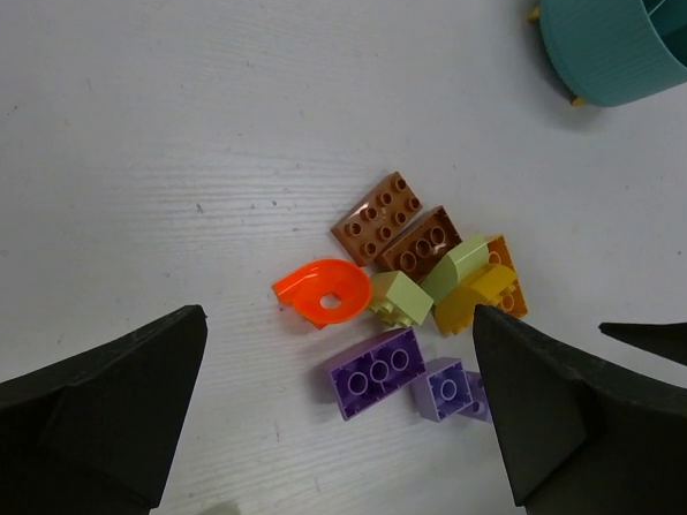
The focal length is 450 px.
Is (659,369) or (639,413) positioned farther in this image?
(659,369)

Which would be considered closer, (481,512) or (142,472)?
(142,472)

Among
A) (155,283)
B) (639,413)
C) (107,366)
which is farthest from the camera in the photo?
(155,283)

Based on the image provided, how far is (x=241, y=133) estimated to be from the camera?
0.871ft

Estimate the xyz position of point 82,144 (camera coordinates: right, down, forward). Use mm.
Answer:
(-129, -56, 225)

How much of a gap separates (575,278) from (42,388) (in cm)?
41.3

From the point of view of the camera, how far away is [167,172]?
9.58 inches

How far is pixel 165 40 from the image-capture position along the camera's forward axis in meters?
0.25

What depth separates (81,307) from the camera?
217mm

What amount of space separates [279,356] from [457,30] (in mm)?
289

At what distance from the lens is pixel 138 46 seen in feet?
0.80

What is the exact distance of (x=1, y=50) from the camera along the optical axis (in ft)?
0.70

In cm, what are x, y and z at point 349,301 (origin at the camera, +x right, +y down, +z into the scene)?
(0.4, 2.6, 26.8)

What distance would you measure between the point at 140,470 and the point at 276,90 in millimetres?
231

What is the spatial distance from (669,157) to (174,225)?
54.0cm

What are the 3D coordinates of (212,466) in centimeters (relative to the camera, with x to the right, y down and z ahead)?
(-6.9, 11.1, 23.7)

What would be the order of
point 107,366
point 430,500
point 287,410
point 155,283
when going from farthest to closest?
point 430,500
point 287,410
point 155,283
point 107,366

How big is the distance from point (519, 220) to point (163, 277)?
27.8 cm

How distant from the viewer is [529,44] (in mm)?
403

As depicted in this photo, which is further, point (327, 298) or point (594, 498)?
point (327, 298)

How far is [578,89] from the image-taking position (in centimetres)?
39.6

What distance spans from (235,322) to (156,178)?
0.289ft

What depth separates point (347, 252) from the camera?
290 millimetres
